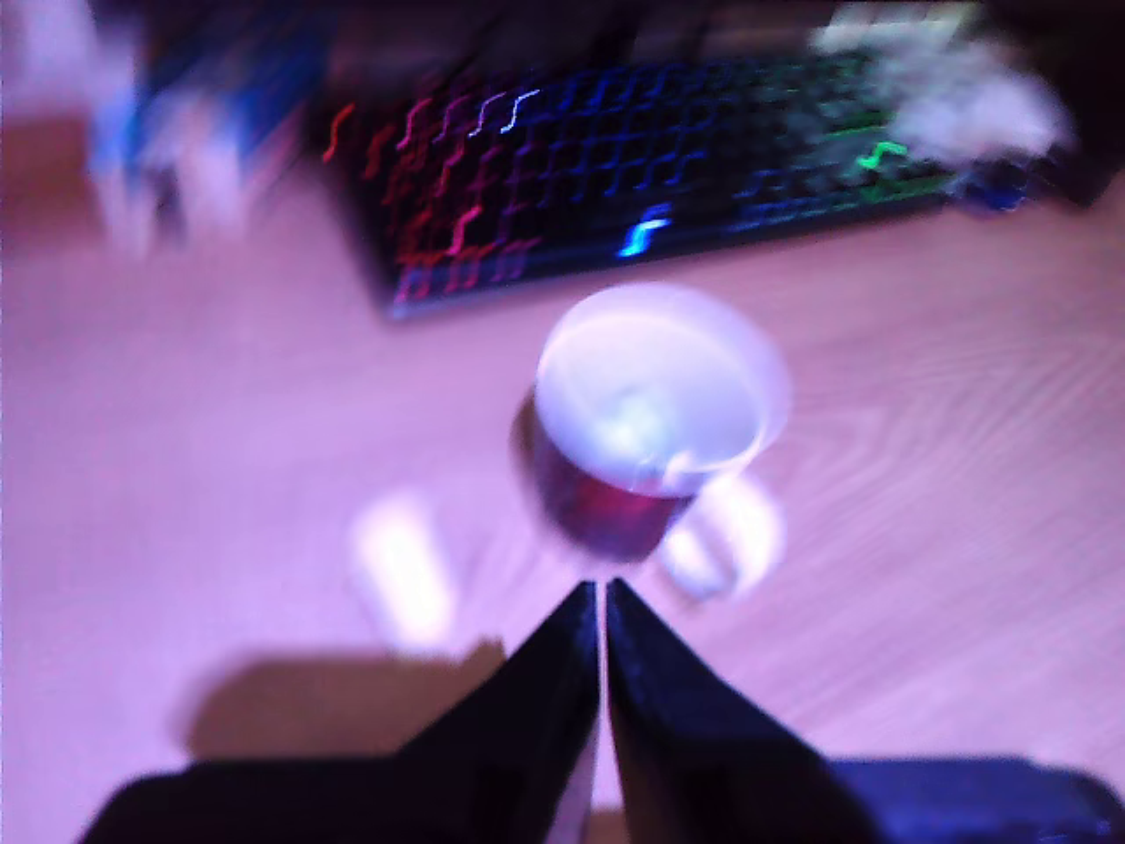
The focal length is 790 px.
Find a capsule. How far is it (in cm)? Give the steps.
Pixel: (405, 567)
Opposite edges: (363, 589), (447, 557)
Span in the image = sqrt((447 - 363)^2 + (589 - 557)^2) = 90 px
Actual span ≈ 3.0 cm
Depth = focal length * actual span / span in the image = 790 * 3.0 / 90 = 26.3 cm
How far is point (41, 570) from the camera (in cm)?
25.6
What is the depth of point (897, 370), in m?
0.382
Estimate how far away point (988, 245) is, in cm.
45.2
